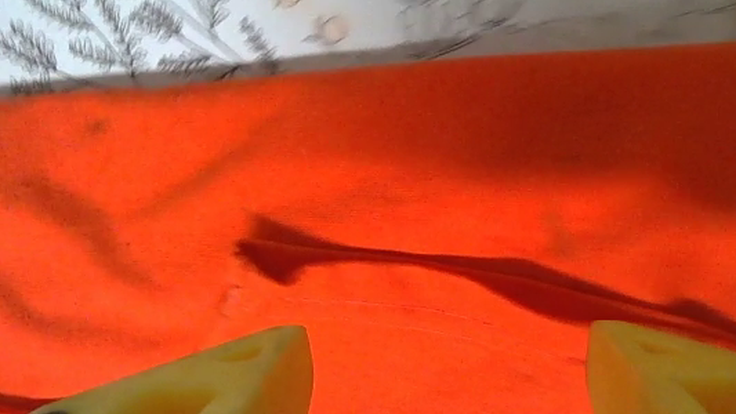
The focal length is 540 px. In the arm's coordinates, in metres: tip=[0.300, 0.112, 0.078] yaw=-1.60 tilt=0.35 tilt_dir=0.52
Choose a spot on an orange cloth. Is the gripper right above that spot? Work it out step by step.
Orange cloth: pixel (443, 215)
Going straight down, the gripper lands at: (482, 253)
Gap right in the image: about -0.009 m
Gap up in the image: about 0.010 m
Image right, in the arm's axes = (cos(yaw), sin(yaw)) = (cos(-1.60), sin(-1.60)) = (-0.029, -1.000)
Image up, in the arm's axes = (-sin(yaw), cos(yaw)) = (1.000, -0.029)
Move = gap right * image right + gap up * image up = -0.009 * (-0.029, -1.000) + 0.010 * (1.000, -0.029) = (0.010, 0.009) m
Goal = tip + move = (0.300, 0.112) + (0.010, 0.009) = (0.310, 0.121) m
Distance to move = sqrt(0.010^2 + 0.009^2) = 0.013 m
Lined up (within 0.02 m)? 0.013 < 0.02, so yes
